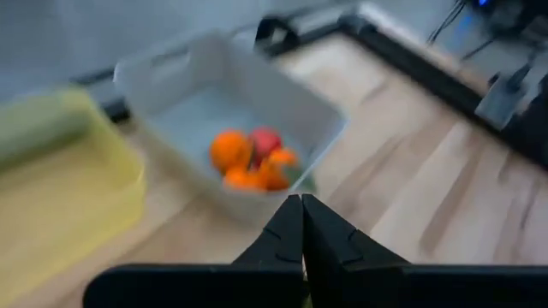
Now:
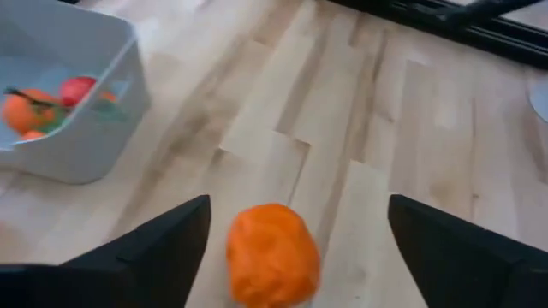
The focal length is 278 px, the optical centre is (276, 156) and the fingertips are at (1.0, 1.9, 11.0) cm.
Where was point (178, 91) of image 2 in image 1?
[335, 171]
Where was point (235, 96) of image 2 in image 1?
[385, 194]
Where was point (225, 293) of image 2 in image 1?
out of view
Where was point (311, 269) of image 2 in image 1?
out of view
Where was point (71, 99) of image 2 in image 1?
[265, 151]
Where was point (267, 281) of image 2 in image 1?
out of view
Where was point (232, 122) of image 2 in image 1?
[379, 219]
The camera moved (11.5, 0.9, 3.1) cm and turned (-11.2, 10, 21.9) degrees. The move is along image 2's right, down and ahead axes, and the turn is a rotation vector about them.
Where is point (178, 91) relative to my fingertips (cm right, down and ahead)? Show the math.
In image 1: (335, 171)
Lens distortion: small
Corrected for the turn = (335, 171) rotated by (11.2, -10, -21.9) degrees = (278, 104)
Parallax in x = 278 − 178 = 100 px
Pixels from centre = 278 − 276 = 2 px
Depth = (focal length × move right − pixels from centre × move ahead) / parallax = (278 × 11.5 − 2 × 3.1) / 100 = (3197 − 6.2) / 100 = 3190.8 / 100 = 31.9 cm
Right of the camera ≈ -11.3 cm
Down from the camera ≈ -7.6 cm
Offset = (right, down, depth) − fingertips = (-11.3, -7.6, 31.9) − (1.0, 1.9, 11.0) = (-12.3, -9.5, 20.9) cm
Would closing now pinch that exact spot? no
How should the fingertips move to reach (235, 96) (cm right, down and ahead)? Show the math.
In image 1: (385, 194)
Lens distortion: small
Corrected for the turn = (385, 194) rotated by (11.2, -10, -21.9) degrees = (329, 108)
Parallax in x = 329 − 235 = 94 px
Pixels from centre = 329 − 276 = 53 px
Depth = (focal length × move right − pixels from centre × move ahead) / parallax = (278 × 11.5 − 53 × 3.1) / 94 = (3197 − 164.3) / 94 = 3032.7 / 94 = 32.3 cm
Right of the camera = (x − centre x) × depth / focal length = (235 − 276) × 32.3 / 278 = -4.8 cm
Down from the camera = (y − centre y) × depth / focal length = (96 − 156) × 32.3 / 278 = -7.0 cm
Offset = (right, down, depth) − fingertips = (-4.8, -7.0, 32.3) − (1.0, 1.9, 11.0) = (-5.8, -8.9, 21.3) cm
Would closing now pinch that exact spot? no
